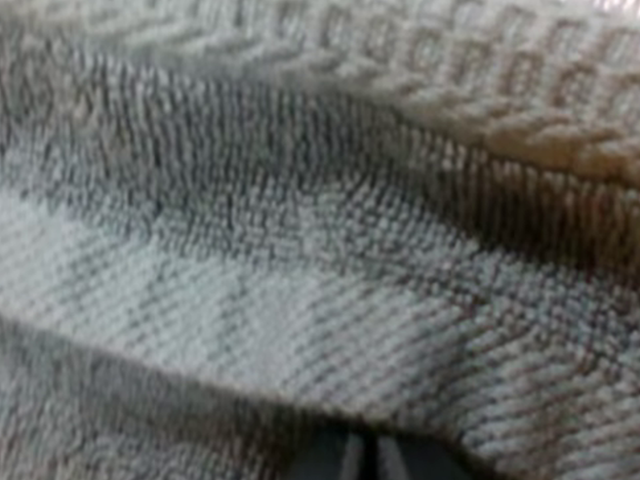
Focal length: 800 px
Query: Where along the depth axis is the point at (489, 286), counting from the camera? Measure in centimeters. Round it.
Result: ~11 cm
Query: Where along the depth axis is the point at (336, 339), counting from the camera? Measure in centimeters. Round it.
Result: ~11 cm
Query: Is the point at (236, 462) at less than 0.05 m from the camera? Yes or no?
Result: no
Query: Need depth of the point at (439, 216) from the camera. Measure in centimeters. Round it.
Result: ~11 cm
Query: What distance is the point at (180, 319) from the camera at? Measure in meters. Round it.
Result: ~0.12 m
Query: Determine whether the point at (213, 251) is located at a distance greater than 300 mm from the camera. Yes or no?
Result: no
